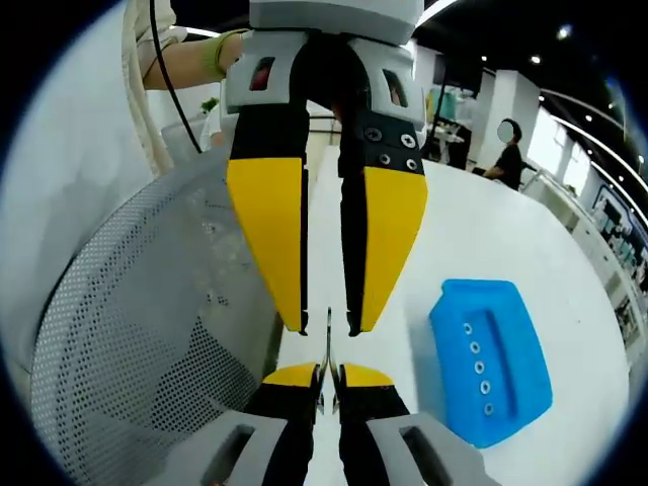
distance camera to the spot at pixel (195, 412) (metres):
0.124
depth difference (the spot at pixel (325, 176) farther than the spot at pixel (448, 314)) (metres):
0.287
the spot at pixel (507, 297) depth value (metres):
0.192
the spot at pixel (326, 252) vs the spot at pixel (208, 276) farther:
spot at pixel (326, 252)
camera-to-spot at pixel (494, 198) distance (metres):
0.516
